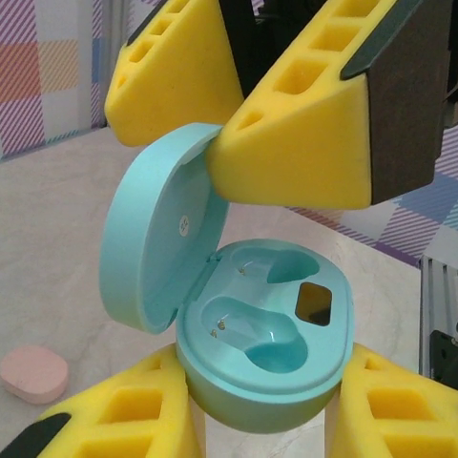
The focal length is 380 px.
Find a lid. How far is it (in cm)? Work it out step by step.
Pixel: (166, 217)
Edge pixels: (128, 324), (200, 124)
Size in the image = sqrt((200 - 128)^2 + (324 - 124)^2) = 213 px
Real size: about 4.6 cm
Depth = focal length * real size / size in the image = 380 * 4.6 / 213 = 8.2 cm
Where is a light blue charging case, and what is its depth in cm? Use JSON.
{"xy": [261, 305], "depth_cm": 8.8}
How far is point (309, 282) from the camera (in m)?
0.098
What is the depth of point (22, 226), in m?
0.503
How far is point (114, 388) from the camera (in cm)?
6.8
